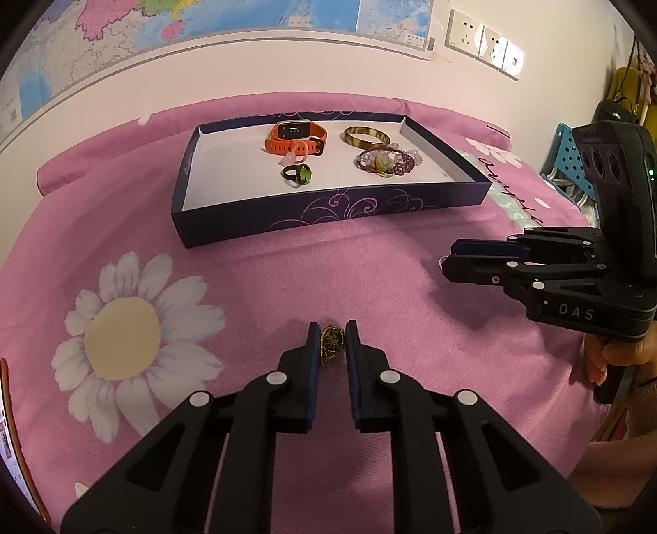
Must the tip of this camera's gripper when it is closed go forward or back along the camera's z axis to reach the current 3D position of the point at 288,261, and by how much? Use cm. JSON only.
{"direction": "forward", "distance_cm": 3.3}

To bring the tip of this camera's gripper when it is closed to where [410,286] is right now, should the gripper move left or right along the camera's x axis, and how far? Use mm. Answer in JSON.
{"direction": "right", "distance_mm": 53}

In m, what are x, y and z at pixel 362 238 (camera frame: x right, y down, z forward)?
(0.023, -0.019, 0.185)

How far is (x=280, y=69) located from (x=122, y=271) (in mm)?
347

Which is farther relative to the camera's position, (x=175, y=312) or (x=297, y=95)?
(x=297, y=95)

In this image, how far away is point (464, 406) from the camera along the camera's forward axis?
0.199ft

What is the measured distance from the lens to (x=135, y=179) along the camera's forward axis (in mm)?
208

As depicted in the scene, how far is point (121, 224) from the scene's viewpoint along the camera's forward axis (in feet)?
0.549

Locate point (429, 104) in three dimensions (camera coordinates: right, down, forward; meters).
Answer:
(0.194, -0.315, 0.395)

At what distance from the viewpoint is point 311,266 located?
0.163 metres

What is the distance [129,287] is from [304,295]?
123 mm

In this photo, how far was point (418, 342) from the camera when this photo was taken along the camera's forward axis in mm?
135

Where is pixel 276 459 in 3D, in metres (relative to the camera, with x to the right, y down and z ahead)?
(-0.025, 0.088, 0.087)

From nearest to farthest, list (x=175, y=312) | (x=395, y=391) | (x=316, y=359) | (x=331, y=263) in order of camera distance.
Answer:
(x=395, y=391) < (x=316, y=359) < (x=175, y=312) < (x=331, y=263)

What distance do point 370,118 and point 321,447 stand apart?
0.372m

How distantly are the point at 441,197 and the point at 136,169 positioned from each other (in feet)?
1.108

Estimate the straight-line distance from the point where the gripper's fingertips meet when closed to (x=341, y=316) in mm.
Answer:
14

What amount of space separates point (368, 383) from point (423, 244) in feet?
0.456

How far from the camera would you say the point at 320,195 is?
0.168 m

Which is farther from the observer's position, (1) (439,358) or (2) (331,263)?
(2) (331,263)

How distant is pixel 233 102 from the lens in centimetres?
29.8

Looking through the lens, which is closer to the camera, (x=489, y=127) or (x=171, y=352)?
(x=171, y=352)

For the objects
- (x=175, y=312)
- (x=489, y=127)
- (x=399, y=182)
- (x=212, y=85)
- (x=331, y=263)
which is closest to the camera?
(x=175, y=312)

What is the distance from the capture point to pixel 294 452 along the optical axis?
9.1cm

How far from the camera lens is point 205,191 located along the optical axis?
198 mm

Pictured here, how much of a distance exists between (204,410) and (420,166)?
31.2 cm

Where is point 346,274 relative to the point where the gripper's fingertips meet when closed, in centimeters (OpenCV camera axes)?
(1.1, -2.9, 3.2)
